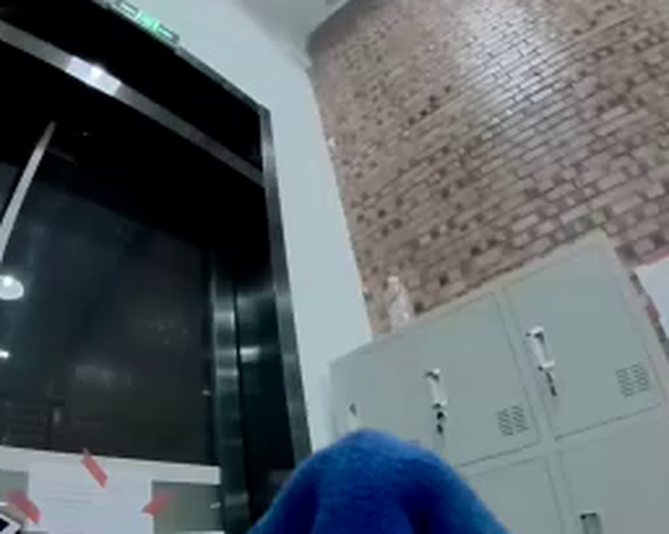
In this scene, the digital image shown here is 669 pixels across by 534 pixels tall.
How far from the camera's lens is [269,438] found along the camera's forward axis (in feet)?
3.532

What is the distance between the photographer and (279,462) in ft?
3.318

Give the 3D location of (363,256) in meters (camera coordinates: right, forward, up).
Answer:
(0.142, 2.020, 0.055)

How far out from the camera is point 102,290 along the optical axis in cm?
111.0

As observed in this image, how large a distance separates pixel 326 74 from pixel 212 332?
2.533 metres

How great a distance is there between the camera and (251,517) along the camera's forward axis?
97.7 centimetres

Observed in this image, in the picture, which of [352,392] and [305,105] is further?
[305,105]

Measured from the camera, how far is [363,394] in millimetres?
1144

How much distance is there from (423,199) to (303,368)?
3.574 feet

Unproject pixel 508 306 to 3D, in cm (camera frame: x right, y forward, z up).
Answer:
(45.2, 98.0, -8.3)

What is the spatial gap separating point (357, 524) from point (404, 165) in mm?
2156

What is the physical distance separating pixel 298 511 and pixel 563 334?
0.956 m

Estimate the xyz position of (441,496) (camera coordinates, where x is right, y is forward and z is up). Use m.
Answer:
(0.026, 0.080, -0.053)

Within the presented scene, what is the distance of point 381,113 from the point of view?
8.052 feet

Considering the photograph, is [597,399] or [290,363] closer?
[597,399]

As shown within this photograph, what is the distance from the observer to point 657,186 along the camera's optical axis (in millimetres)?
1253

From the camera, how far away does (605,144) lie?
4.797ft

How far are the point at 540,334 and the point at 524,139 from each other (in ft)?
3.791

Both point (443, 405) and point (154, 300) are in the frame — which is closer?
point (443, 405)

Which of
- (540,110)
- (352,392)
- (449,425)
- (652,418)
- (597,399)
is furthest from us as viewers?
(540,110)

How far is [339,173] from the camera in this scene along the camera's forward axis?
2.445 meters

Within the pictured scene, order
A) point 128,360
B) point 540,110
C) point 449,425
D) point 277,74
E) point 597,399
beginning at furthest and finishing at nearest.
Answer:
point 277,74 → point 540,110 → point 128,360 → point 449,425 → point 597,399

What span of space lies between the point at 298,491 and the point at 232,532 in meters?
1.097
